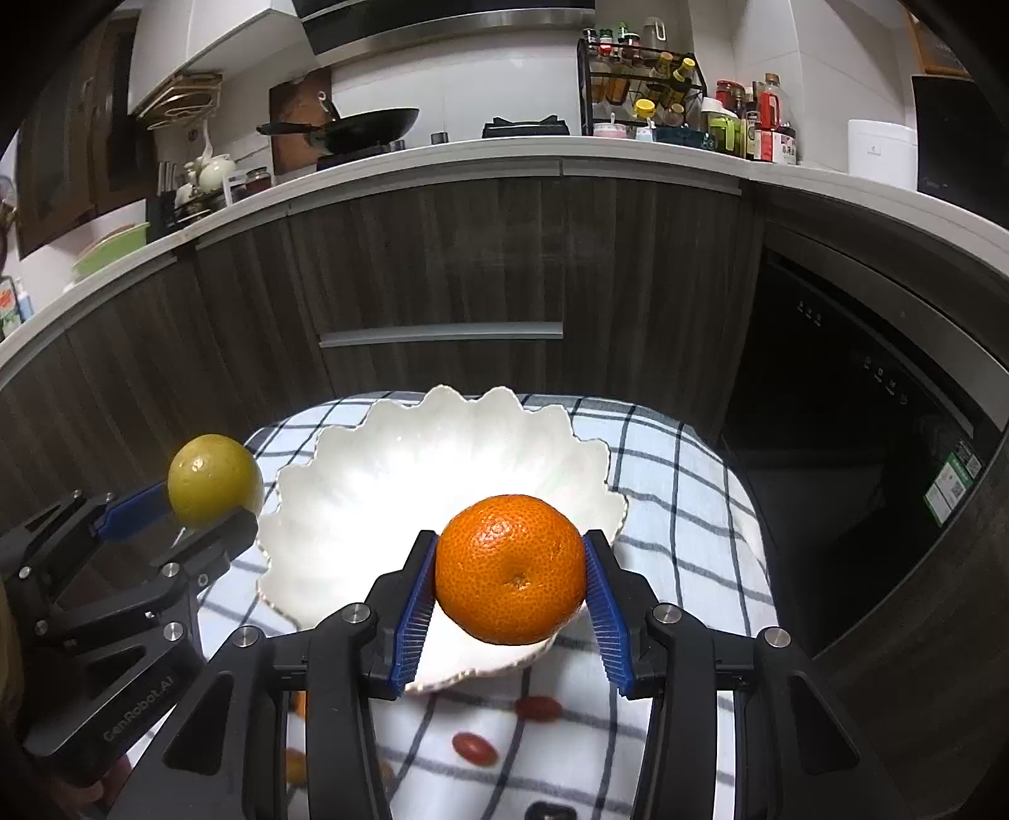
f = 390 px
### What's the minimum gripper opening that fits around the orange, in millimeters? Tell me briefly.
It's about 42mm across.

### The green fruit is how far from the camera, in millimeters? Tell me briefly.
Estimated at 121mm.

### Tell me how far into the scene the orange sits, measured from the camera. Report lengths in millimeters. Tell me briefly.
Around 96mm.

